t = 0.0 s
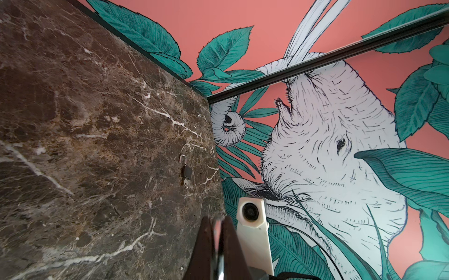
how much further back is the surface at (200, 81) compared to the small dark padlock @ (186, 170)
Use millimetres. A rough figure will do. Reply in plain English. The additional distance from the camera to the surface at (200, 81), beyond the small dark padlock @ (186, 170), is 199 millimeters.
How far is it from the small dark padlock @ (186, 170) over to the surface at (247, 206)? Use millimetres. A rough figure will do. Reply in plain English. The distance separating the small dark padlock @ (186, 170) and the surface at (247, 206) is roughly 264 millimeters.
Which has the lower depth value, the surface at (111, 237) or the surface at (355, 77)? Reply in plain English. From the camera's viewpoint, the closer of the surface at (111, 237) and the surface at (355, 77) is the surface at (111, 237).
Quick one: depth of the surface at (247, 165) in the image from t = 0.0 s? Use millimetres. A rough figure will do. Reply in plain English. The distance between the camera and the surface at (247, 165) in the image from t = 0.0 s comes out to 713 millimeters.
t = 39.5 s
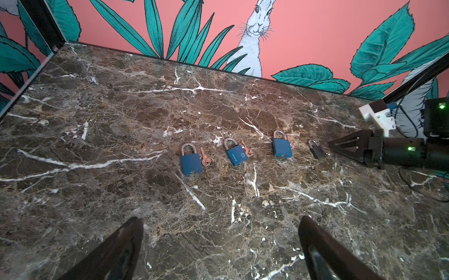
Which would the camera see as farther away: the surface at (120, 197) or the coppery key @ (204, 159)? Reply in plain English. In terms of distance to the camera, between the surface at (120, 197) and the coppery key @ (204, 159) the larger belongs to the coppery key @ (204, 159).
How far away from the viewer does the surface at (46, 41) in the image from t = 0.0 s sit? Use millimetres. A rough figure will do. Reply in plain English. The surface at (46, 41) in the image from t = 0.0 s has a depth from the camera of 212 millimeters.
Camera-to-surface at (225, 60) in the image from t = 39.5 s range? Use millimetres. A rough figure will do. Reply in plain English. The surface at (225, 60) in the image from t = 39.5 s has a depth from the camera of 520 millimeters.
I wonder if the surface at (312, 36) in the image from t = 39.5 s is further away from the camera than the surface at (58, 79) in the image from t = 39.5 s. Yes
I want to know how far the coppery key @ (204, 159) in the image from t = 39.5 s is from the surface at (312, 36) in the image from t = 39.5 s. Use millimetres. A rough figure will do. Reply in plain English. The direct distance between the coppery key @ (204, 159) in the image from t = 39.5 s and the surface at (312, 36) in the image from t = 39.5 s works out to 472 millimeters.
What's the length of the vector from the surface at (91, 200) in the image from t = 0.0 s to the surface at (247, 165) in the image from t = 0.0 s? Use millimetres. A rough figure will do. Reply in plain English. Between the surface at (91, 200) in the image from t = 0.0 s and the surface at (247, 165) in the image from t = 0.0 s, the distance is 579 millimeters.
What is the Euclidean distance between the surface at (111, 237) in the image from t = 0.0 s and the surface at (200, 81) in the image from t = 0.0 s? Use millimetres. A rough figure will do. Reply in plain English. As the crow flies, the surface at (111, 237) in the image from t = 0.0 s to the surface at (200, 81) in the image from t = 0.0 s is 539 millimeters.
